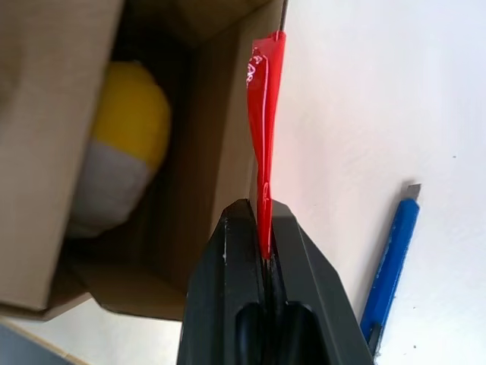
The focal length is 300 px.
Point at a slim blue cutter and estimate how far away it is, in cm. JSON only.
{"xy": [390, 258], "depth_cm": 18.9}
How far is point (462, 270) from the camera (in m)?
0.195
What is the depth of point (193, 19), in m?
0.151
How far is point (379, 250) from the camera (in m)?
0.191
